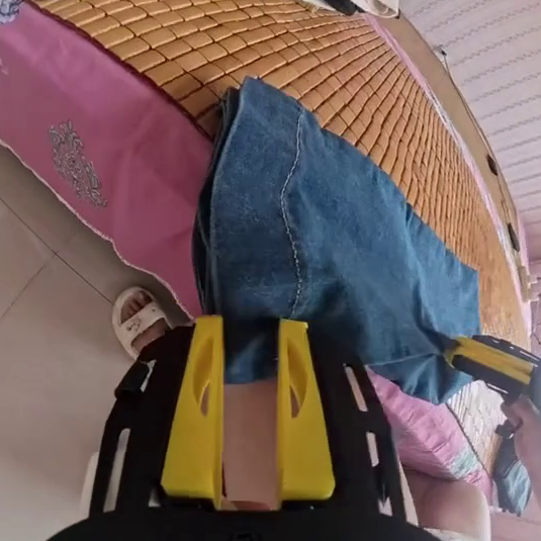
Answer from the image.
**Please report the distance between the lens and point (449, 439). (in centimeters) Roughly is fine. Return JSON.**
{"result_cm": 44}

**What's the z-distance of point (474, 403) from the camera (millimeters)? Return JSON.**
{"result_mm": 516}

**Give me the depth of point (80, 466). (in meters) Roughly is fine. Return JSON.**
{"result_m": 0.47}

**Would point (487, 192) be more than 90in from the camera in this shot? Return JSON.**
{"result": false}

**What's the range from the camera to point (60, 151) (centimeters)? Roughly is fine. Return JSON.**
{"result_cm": 30}

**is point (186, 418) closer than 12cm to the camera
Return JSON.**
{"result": true}

